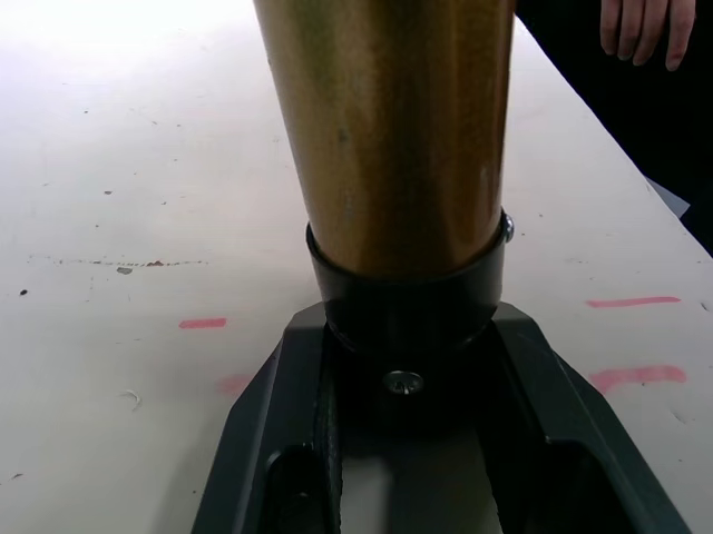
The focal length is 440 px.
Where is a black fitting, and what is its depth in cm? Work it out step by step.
Pixel: (414, 319)
Edge pixels: (323, 297), (500, 284)
Apparent span = √((500 - 323)² + (297 - 284)²) = 177 px
Real span ≈ 2.7 cm
Depth = focal length · real span / apparent span = 440 · 2.7 / 177 = 6.7 cm
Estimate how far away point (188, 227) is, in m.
0.130
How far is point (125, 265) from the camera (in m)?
0.121
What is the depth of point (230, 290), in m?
0.113
